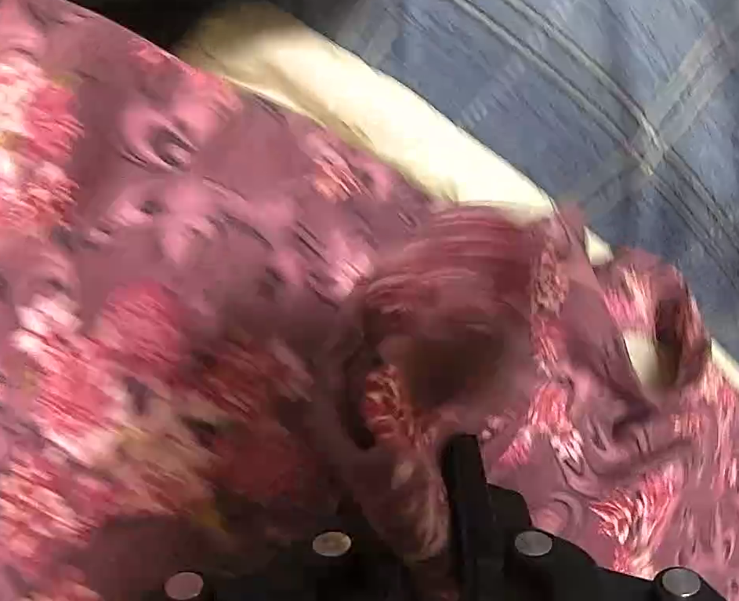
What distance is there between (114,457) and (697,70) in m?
0.285

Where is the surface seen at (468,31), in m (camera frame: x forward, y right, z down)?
(0.200, 0.042, -0.128)

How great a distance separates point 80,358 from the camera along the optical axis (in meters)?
0.103

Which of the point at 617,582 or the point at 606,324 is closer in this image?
the point at 617,582

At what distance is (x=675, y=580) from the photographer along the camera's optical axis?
59 millimetres

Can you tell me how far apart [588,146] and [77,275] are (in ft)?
0.752

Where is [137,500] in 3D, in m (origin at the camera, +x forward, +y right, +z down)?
(0.095, -0.055, 0.044)

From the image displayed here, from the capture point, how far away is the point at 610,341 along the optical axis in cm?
17.2

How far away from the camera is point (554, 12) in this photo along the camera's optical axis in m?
0.186

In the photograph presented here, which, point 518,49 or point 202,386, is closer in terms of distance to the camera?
point 202,386

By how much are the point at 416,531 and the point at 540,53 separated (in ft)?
0.695

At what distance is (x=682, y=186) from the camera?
220 millimetres

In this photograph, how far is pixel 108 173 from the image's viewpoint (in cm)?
12.8

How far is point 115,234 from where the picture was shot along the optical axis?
12.3 cm

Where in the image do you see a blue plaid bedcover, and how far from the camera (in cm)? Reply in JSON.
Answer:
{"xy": [729, 48], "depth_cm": 17.2}

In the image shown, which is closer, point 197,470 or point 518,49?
point 197,470

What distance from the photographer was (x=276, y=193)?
0.154 meters

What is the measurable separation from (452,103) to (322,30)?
0.244ft
